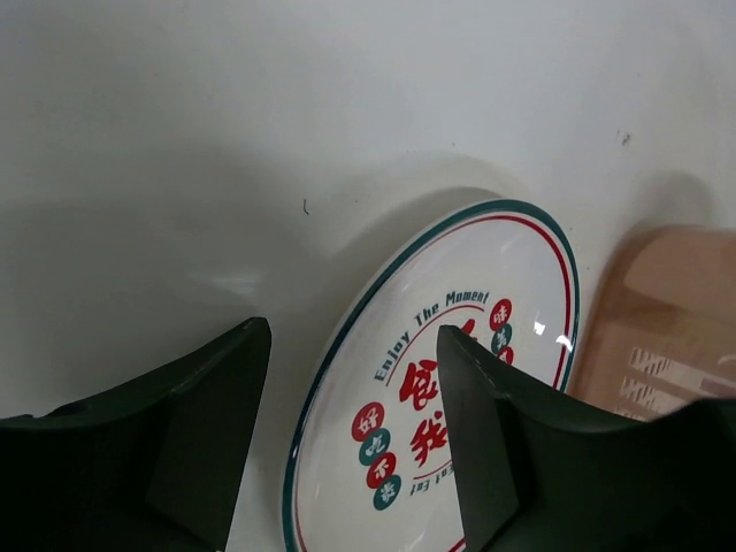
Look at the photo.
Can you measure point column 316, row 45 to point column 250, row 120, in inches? 1.3 in
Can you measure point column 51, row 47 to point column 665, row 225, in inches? 15.7 in
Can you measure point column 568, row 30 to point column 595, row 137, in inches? 2.8 in
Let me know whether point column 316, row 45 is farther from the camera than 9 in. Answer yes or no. No
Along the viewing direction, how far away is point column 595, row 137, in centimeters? It's roughly 26.8 cm from the lens.
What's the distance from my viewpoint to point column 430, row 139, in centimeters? 18.1 cm from the camera.
